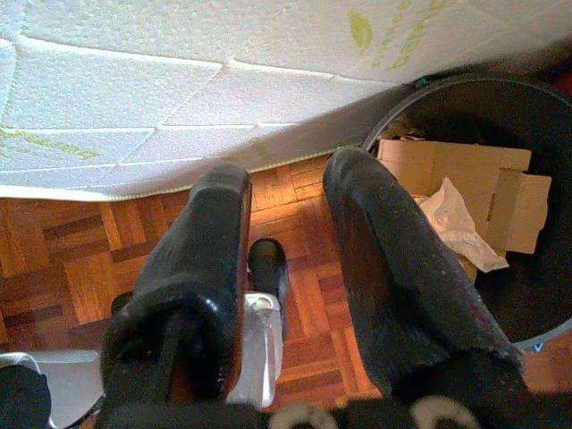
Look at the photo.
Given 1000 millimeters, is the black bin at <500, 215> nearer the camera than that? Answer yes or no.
Yes.
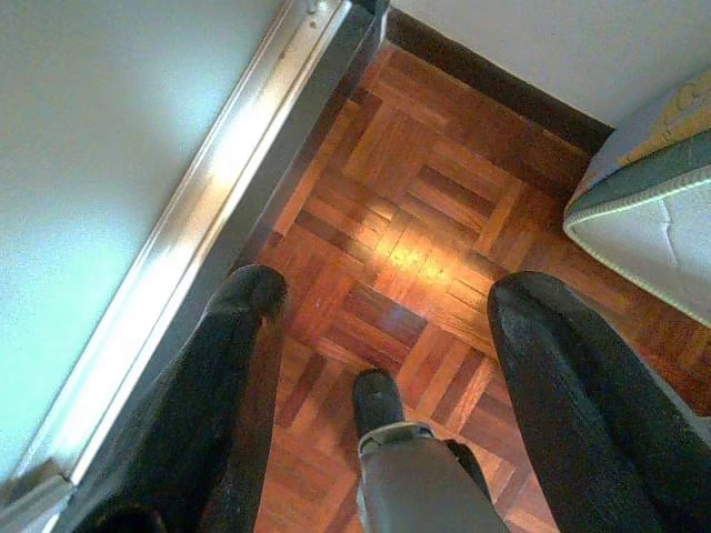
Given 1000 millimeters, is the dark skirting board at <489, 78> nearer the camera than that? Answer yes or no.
Yes.
